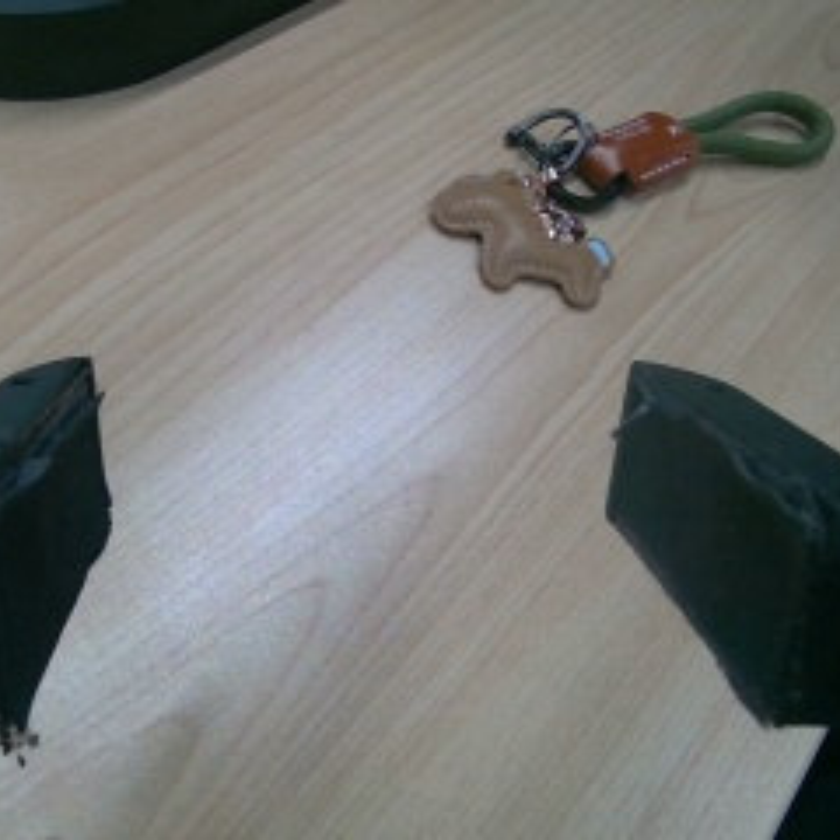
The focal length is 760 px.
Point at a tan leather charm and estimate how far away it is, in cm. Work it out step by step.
Location: (484, 208)
Edge pixels: (451, 187), (592, 302)
Size in the image = √((592 - 451)² + (302 - 187)²) = 182 px
Actual size ≈ 5.7 cm
Distance from the camera = focal length · actual size / size in the image = 760 · 5.7 / 182 = 23.8 cm
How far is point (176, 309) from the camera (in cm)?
20.8
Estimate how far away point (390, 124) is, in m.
0.260
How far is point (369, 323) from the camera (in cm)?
21.2
